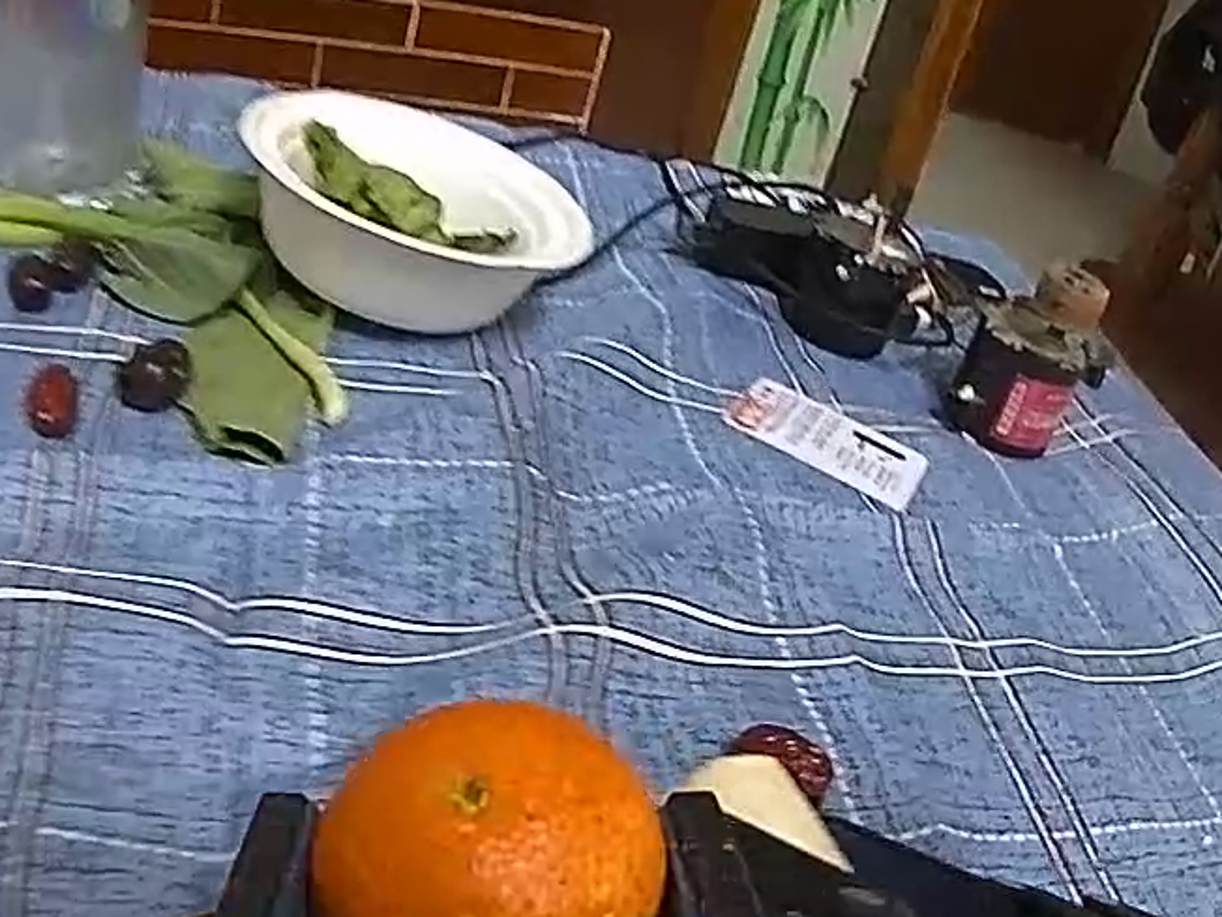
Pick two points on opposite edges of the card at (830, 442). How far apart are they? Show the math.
Actual size ~ 8.7 cm
Opposite edges: (741, 393), (917, 491)
Size in the image = sqrt((917 - 741)**2 + (491 - 393)**2) = 201 px
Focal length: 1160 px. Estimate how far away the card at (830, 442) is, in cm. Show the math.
Distance = focal length * actual size / size in the image = 1160 * 8.7 / 201 = 50.2 cm
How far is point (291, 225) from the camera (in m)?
0.43
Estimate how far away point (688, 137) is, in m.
1.20
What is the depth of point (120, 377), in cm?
38.6
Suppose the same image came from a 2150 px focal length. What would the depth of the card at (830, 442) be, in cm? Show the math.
Distance = focal length * actual size / size in the image = 2150 * 8.7 / 201 = 93.1 cm
